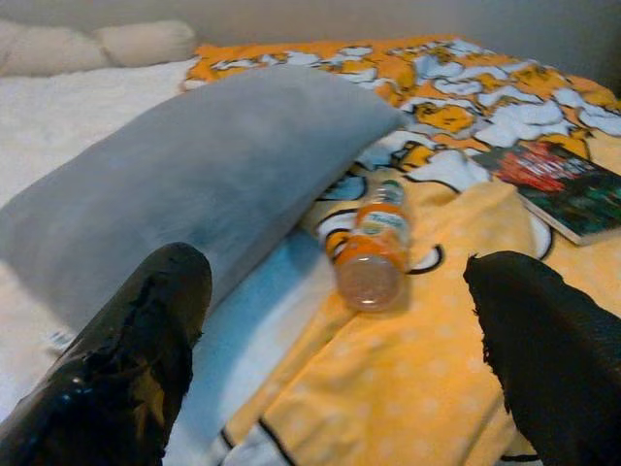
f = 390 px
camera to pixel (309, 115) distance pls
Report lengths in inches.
16.0in

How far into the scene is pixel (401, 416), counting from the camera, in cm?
28.1cm

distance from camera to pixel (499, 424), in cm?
26.7cm

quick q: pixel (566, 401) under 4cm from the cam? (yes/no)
no

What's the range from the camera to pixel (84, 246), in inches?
11.3in

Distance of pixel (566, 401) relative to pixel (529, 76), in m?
1.025m

